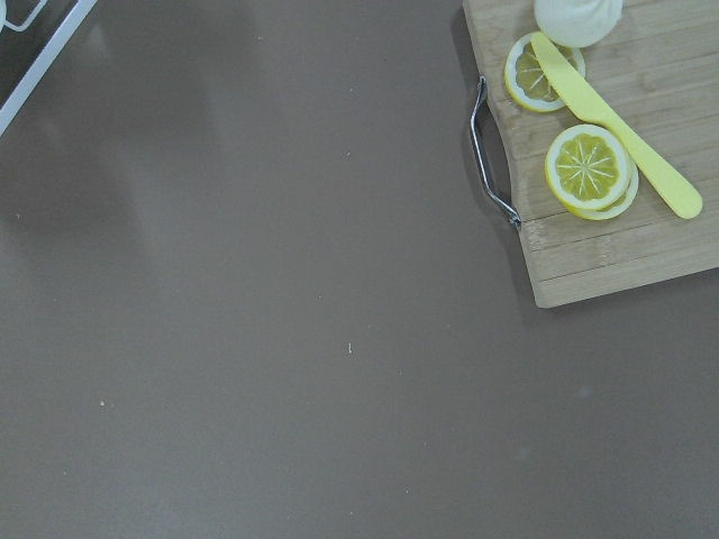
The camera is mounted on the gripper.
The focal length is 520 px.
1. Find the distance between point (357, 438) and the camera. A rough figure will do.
approx. 39 centimeters
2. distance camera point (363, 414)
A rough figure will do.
approx. 39 centimeters
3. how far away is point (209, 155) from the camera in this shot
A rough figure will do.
approx. 39 centimeters
